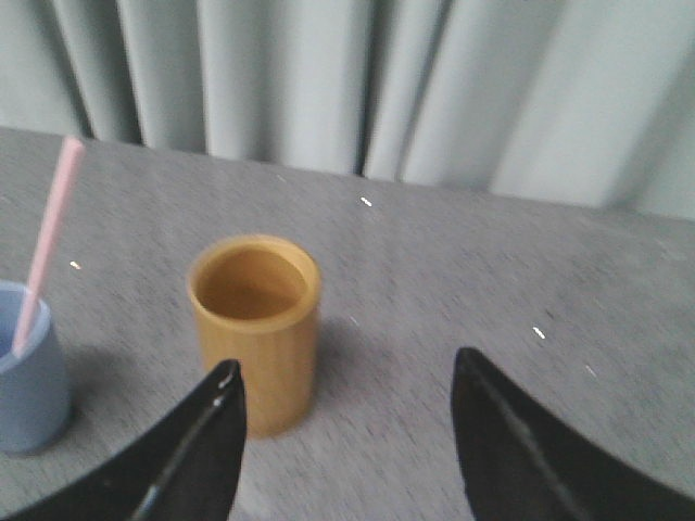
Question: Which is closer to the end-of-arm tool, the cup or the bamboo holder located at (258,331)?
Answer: the bamboo holder

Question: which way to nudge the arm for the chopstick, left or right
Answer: left

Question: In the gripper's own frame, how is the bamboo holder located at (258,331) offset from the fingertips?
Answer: left by 52mm, down by 77mm, forward by 164mm

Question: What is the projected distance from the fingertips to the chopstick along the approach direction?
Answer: 189mm

